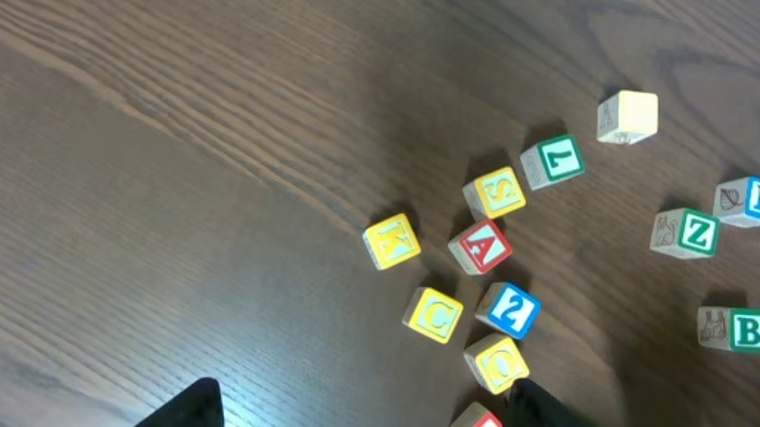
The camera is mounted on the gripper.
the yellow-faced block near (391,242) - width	1.3 in
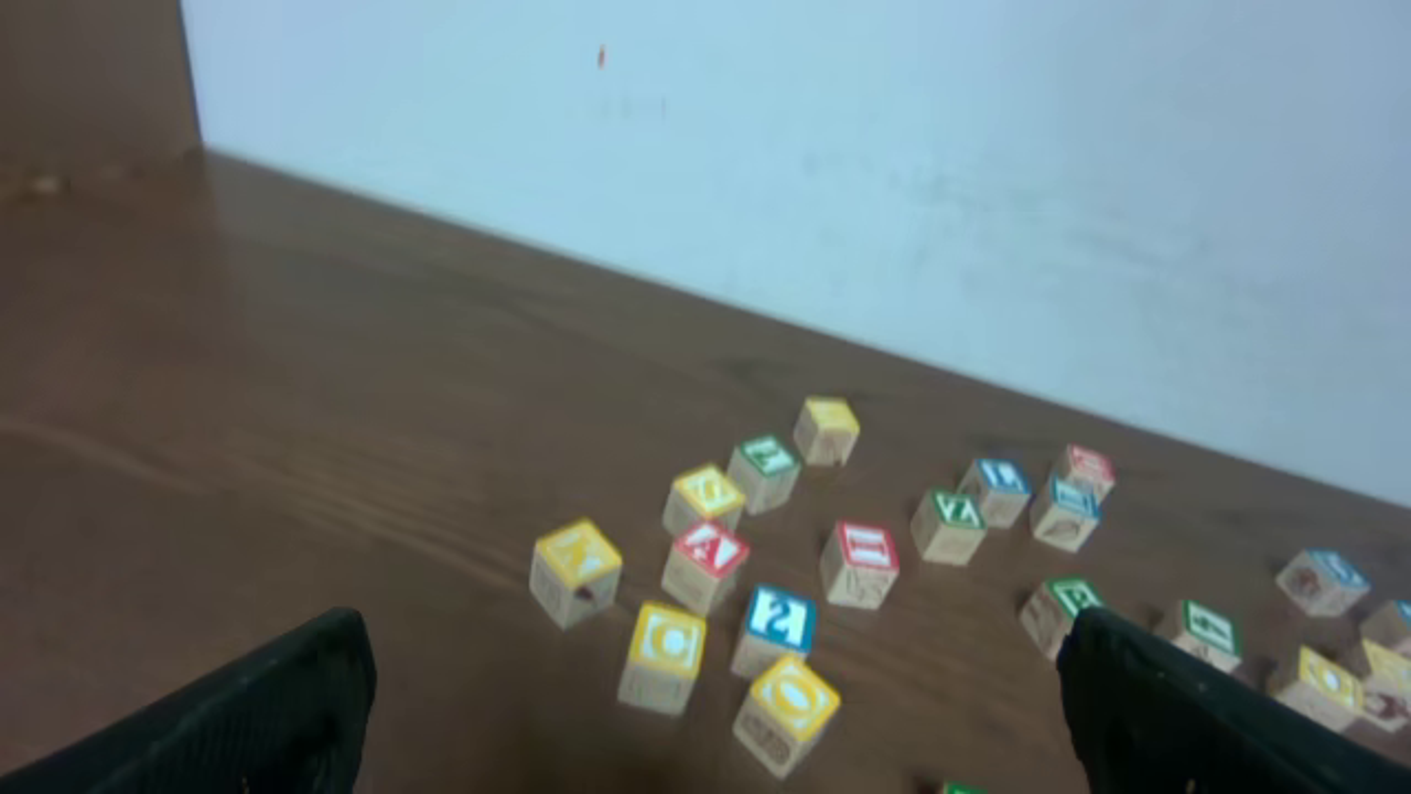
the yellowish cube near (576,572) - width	1.7 in
